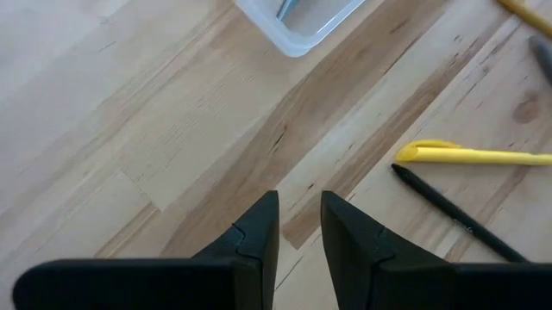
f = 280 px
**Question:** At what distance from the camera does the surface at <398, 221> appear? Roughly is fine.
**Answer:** 0.21 m.

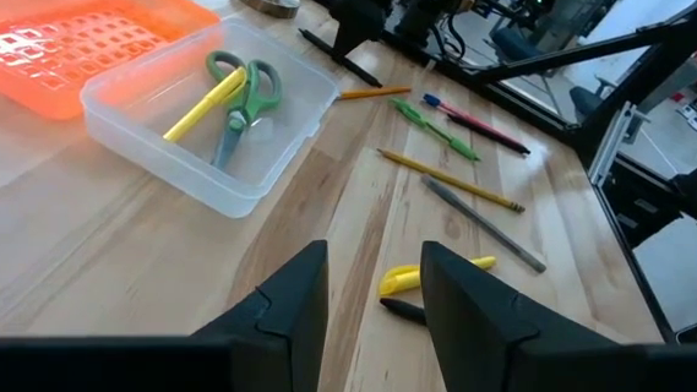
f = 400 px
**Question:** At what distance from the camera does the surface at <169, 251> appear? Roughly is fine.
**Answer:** 0.24 m.

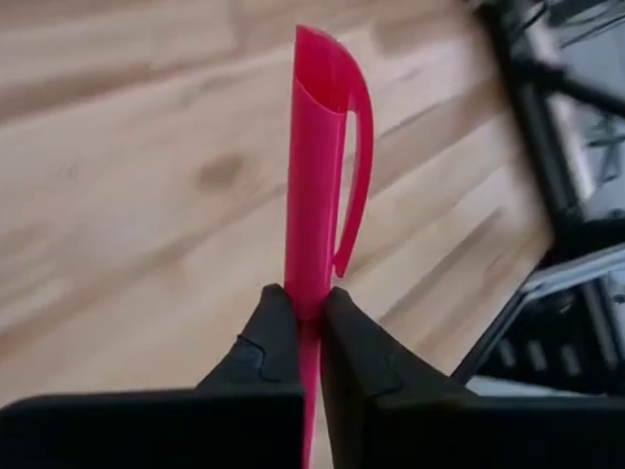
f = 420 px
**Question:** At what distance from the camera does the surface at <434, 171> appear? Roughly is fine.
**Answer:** 0.42 m.

